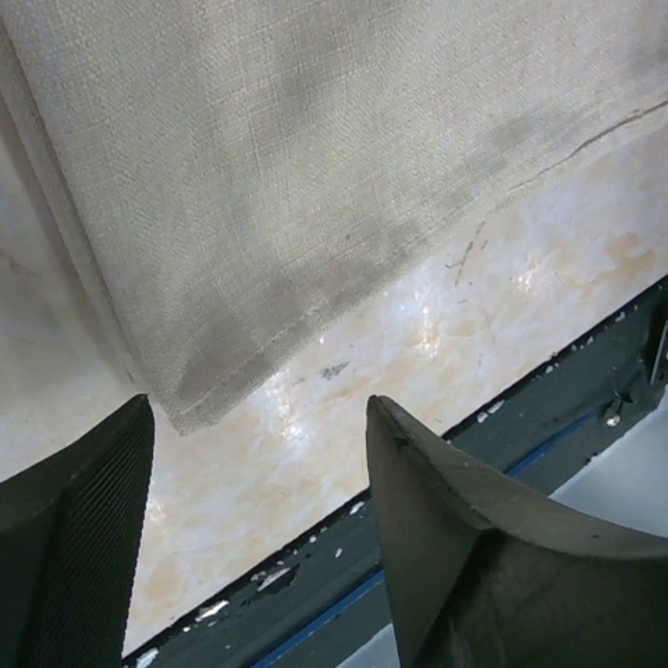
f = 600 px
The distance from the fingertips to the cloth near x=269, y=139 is 7.0 cm.
